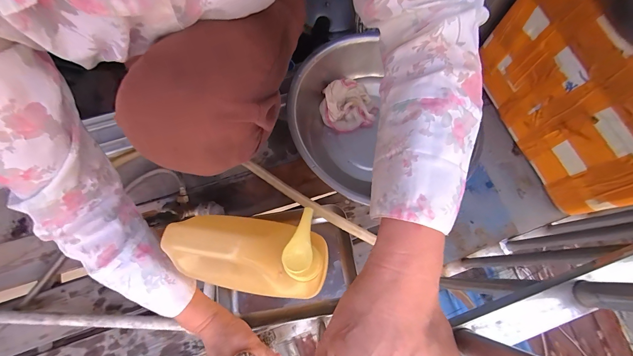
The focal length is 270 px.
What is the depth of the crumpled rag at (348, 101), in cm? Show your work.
Edge pixels: (319, 108), (377, 108)
True size ≈ 13.1 cm
Apparent size = 377 - 319 = 58 px
Distance = focal length · true size / apparent size = 270 · 13.1 / 58 = 61.0 cm
